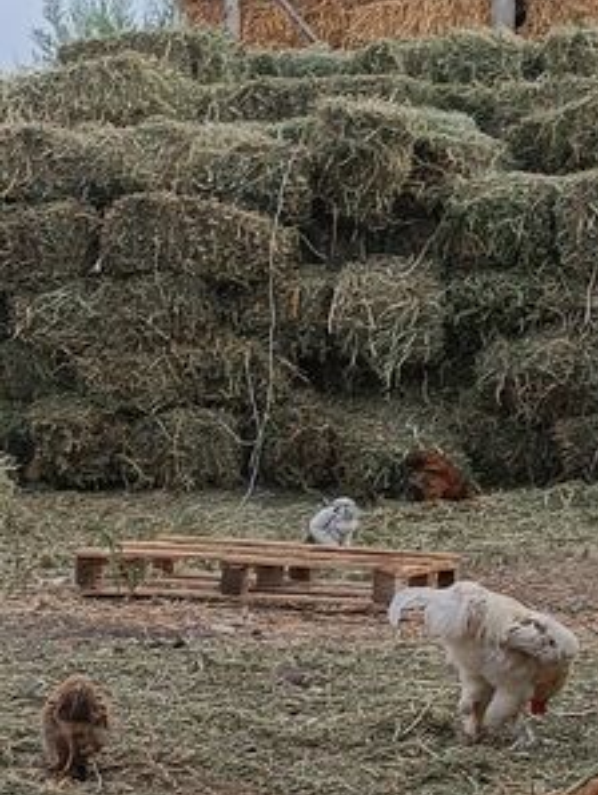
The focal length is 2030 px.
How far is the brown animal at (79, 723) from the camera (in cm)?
532.8
